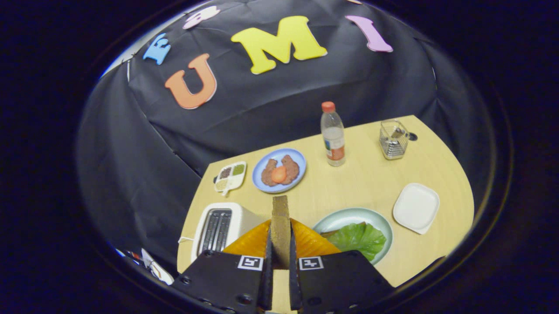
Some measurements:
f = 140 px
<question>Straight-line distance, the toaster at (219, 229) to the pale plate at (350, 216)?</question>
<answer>29 cm</answer>
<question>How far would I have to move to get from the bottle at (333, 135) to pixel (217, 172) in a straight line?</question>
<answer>58 cm</answer>
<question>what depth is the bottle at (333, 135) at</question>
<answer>35 cm</answer>
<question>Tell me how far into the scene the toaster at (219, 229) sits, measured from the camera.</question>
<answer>22 cm</answer>
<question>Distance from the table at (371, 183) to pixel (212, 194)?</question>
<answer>61 cm</answer>
